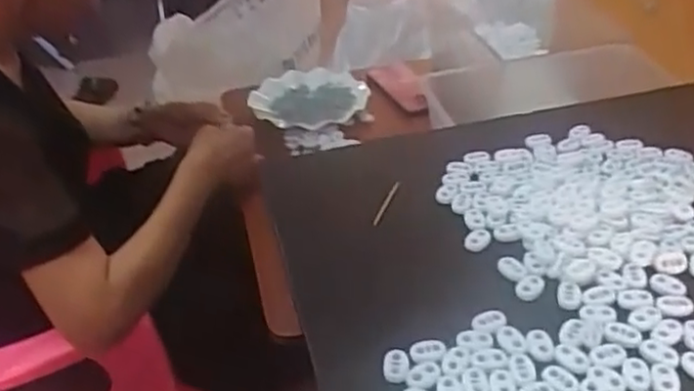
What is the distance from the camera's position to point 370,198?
734mm

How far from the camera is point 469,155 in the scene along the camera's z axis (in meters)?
0.586

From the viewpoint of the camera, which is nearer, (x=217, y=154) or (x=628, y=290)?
(x=628, y=290)

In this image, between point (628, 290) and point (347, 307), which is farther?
point (347, 307)

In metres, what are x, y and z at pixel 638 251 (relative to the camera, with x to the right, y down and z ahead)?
(0.201, 0.039, 0.475)

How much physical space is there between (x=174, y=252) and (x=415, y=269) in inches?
12.60

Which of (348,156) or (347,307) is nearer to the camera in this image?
(348,156)

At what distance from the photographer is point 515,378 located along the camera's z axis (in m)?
0.404

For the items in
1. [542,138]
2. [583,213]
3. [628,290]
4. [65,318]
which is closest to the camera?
[628,290]

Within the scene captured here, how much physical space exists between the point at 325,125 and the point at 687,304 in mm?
683

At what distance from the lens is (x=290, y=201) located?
0.806 meters

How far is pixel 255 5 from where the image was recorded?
1475 mm

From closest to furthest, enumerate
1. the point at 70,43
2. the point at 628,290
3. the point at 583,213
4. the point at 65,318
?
the point at 628,290 < the point at 583,213 < the point at 65,318 < the point at 70,43

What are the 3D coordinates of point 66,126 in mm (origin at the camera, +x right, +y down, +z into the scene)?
(-384, -94, 944)

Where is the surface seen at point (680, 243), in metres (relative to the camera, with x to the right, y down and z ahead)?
(0.235, 0.034, 0.485)

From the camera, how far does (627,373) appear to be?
1.321 feet

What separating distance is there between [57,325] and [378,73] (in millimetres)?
711

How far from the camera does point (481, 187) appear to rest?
55.4 cm

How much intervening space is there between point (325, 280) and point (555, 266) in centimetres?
38.7

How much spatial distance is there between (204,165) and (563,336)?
1.895ft

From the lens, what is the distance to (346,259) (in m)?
0.794

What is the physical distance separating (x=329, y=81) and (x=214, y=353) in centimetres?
48.1

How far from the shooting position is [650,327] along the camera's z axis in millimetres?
429
